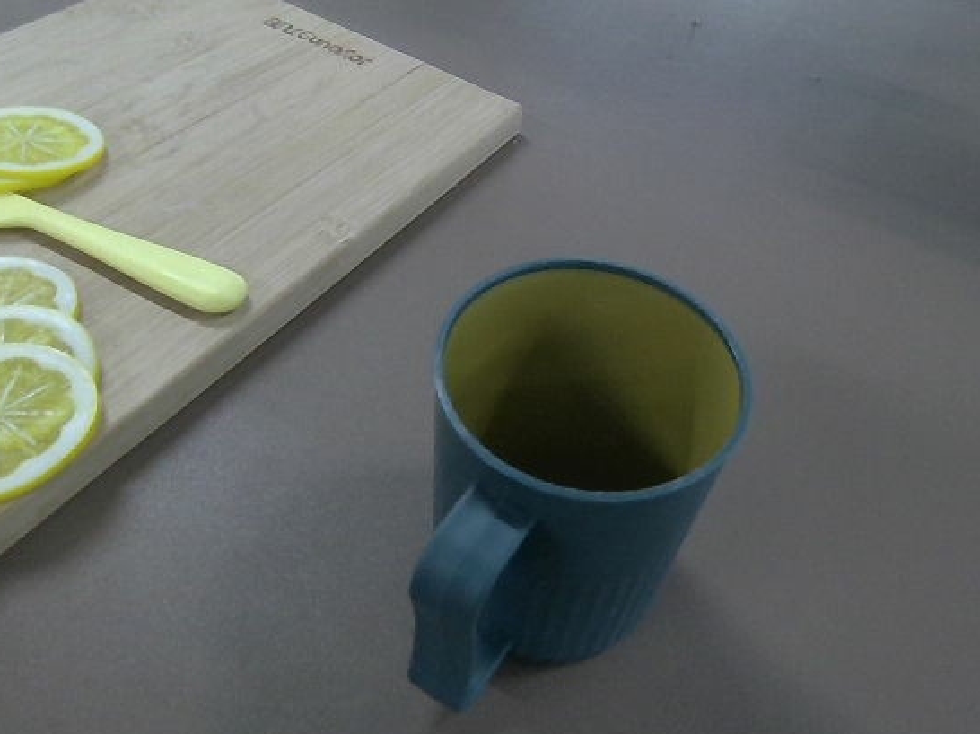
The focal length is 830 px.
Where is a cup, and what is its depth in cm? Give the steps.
Position in the image: (593, 390)
Endpoints: (561, 661), (606, 262)
Apparent size = √((606 - 561)² + (661 - 262)²) = 402 px
Actual size ≈ 11.9 cm
Depth = focal length × actual size / apparent size = 830 × 11.9 / 402 = 24.6 cm
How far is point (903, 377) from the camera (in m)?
0.365
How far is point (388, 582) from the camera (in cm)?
26.8
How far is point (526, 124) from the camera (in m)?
0.462
